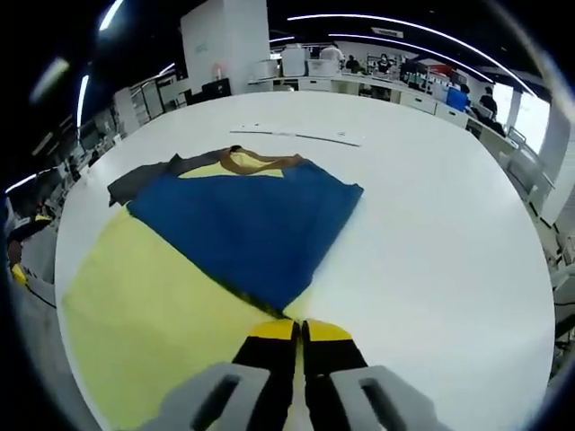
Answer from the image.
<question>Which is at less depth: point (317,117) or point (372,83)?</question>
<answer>Point (317,117).</answer>
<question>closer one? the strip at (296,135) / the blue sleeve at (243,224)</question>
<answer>The blue sleeve.</answer>
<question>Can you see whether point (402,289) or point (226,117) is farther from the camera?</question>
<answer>Point (226,117).</answer>
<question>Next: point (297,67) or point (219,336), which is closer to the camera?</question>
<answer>Point (219,336).</answer>
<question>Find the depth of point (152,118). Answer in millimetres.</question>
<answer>3522 mm.</answer>
